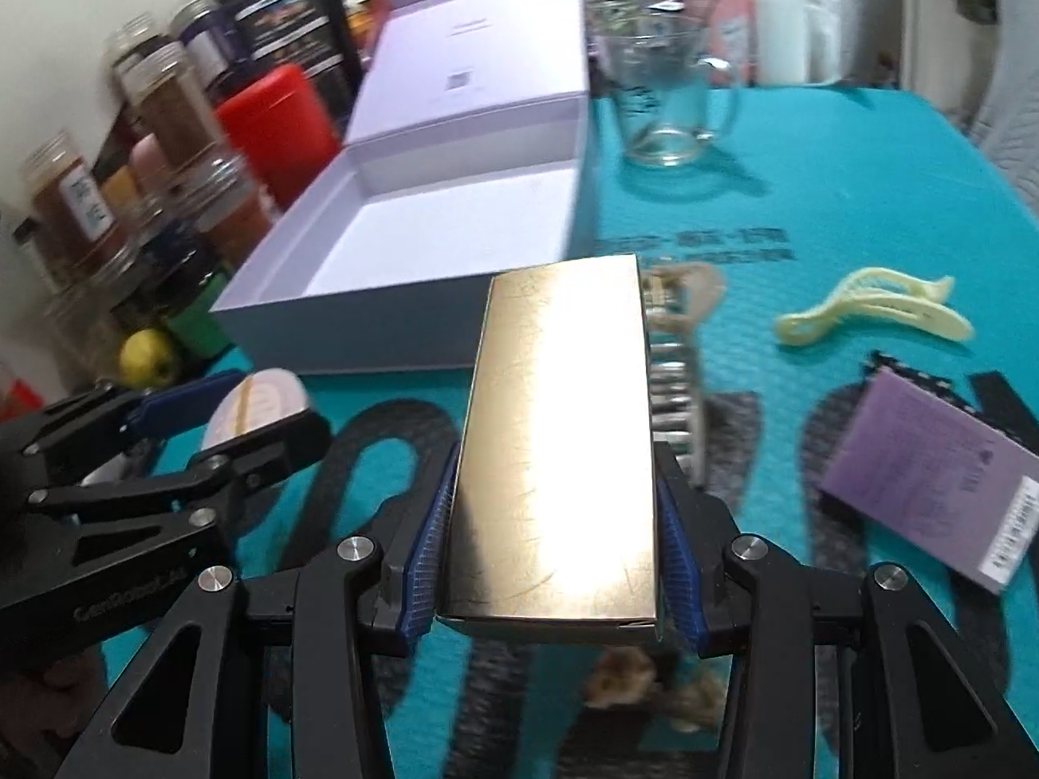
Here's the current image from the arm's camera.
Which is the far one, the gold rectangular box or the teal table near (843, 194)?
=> the teal table
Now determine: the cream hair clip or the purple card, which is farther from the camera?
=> the cream hair clip
